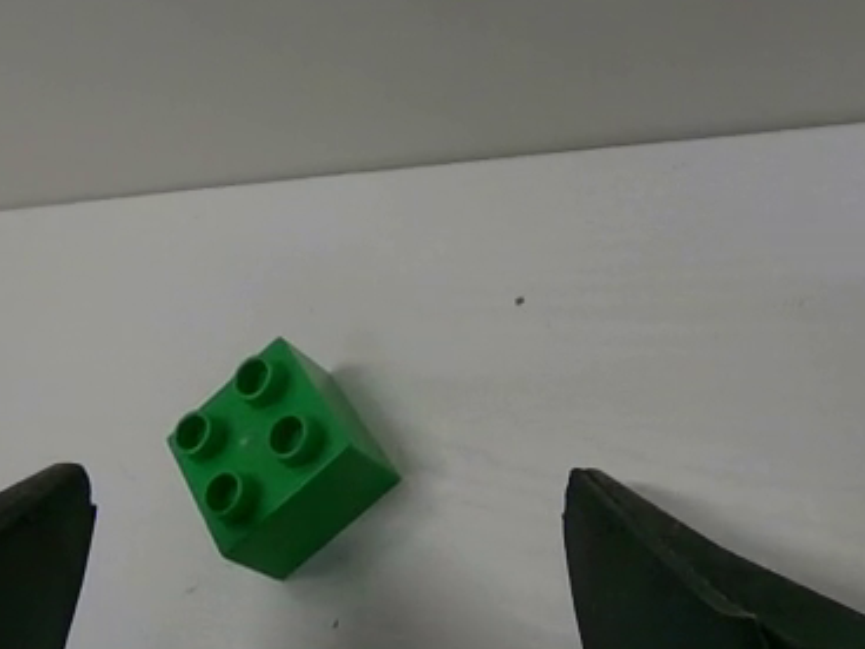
How far is it from the fingertips to the green lego located at [283, 466]? Give it in cm. Round it. Say it as you would aloud. two centimetres
